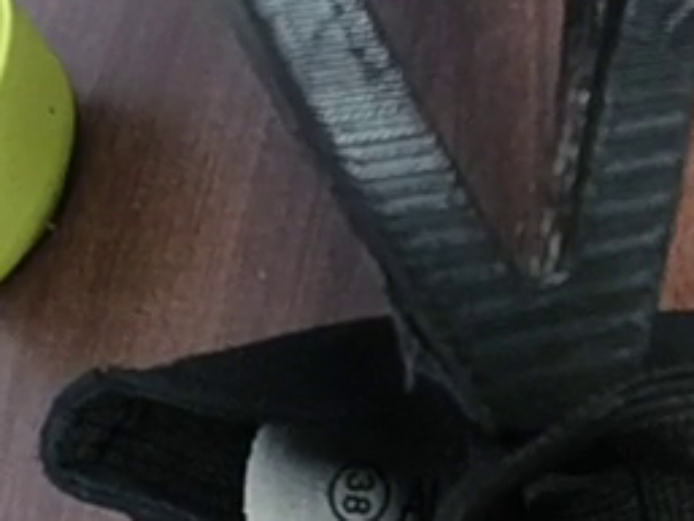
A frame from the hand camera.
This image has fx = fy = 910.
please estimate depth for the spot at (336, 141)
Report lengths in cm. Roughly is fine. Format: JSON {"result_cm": 8}
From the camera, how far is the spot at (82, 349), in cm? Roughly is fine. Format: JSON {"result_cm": 26}
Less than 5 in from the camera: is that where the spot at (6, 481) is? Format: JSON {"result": false}
